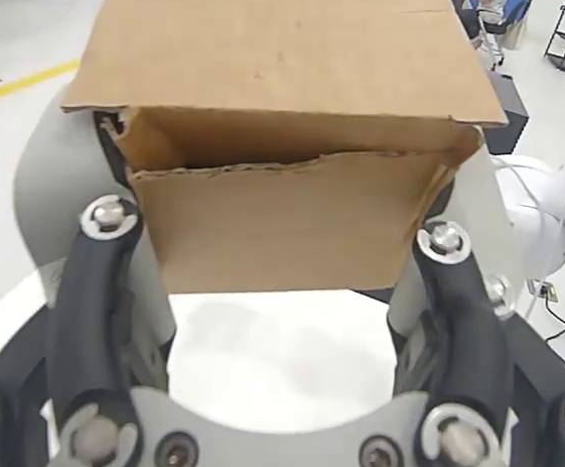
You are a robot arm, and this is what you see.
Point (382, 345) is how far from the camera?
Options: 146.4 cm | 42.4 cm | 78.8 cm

78.8 cm

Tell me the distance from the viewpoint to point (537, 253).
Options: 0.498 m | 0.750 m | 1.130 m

0.498 m

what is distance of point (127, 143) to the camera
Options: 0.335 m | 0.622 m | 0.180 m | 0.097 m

0.097 m

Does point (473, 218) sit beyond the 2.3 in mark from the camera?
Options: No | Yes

Yes

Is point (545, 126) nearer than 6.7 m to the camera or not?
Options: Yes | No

Yes

